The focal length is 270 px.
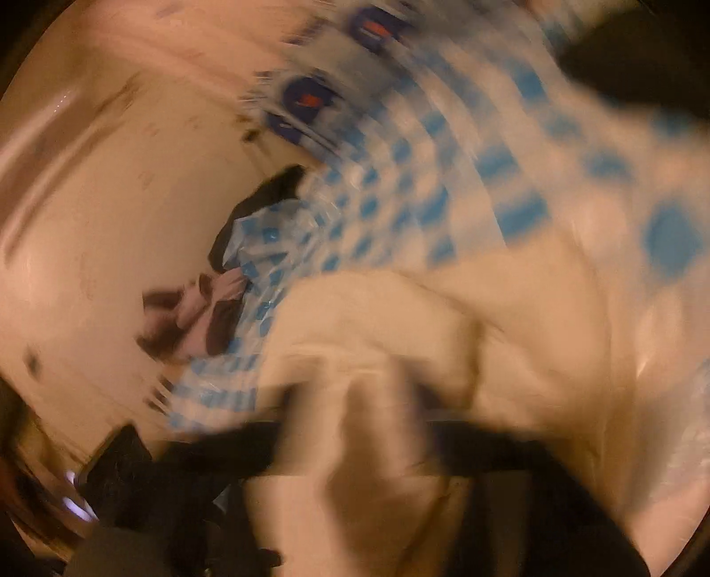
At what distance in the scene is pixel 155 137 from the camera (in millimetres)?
989

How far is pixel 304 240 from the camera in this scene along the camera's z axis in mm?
804

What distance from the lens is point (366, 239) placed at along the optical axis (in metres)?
0.544

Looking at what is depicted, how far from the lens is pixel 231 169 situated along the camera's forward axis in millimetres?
1268

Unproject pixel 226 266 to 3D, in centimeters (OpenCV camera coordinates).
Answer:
(-45.9, -10.4, 88.7)

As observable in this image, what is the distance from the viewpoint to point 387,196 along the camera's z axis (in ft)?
1.816

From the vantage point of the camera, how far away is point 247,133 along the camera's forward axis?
1106 millimetres

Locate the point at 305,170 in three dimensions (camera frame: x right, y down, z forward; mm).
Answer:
(-198, -505, 998)

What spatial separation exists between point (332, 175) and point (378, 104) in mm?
364

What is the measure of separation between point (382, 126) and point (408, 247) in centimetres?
42.1

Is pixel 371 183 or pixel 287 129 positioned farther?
pixel 287 129

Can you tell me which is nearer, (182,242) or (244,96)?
(244,96)

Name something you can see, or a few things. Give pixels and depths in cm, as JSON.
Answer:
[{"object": "dark garment", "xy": [267, 194], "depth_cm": 91.7}]

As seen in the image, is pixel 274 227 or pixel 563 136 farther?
pixel 274 227

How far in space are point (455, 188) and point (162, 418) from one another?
1240 mm

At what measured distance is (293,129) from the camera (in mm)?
904

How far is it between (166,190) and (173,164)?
0.163m

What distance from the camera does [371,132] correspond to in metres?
0.647
